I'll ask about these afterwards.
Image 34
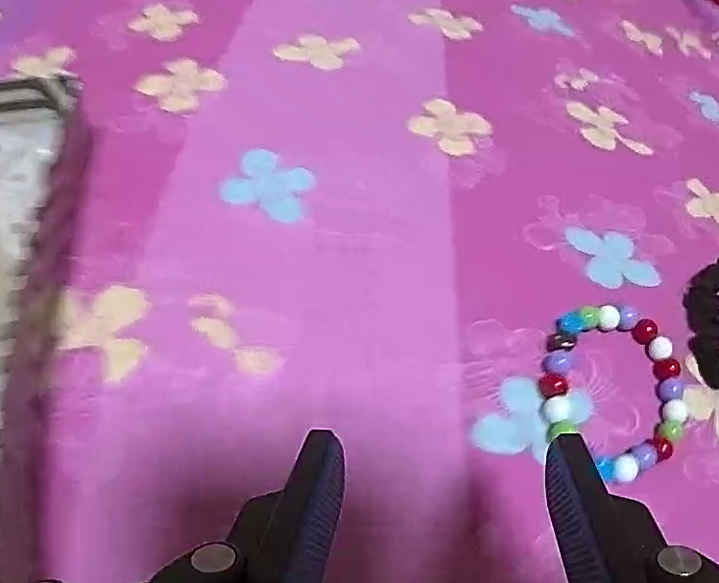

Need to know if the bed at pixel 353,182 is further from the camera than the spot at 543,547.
Yes.
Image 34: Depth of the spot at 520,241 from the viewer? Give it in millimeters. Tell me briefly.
Close to 229 mm.
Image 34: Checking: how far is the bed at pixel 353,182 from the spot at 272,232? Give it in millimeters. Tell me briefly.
Somewhere around 42 mm.
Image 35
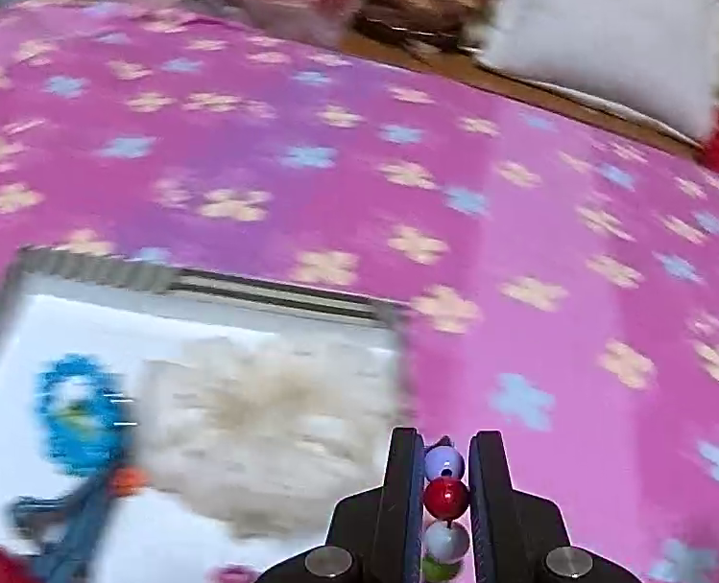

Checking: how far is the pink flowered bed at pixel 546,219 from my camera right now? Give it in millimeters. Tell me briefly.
It's 476 mm away.
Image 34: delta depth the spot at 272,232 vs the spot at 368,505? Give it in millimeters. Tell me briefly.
Roughly 52 mm farther from the camera.
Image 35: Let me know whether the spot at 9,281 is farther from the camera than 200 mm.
Yes.
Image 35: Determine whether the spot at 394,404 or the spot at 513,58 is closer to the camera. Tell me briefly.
The closer one is the spot at 394,404.
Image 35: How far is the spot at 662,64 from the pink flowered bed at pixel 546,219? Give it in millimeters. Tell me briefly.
Roughly 539 mm.
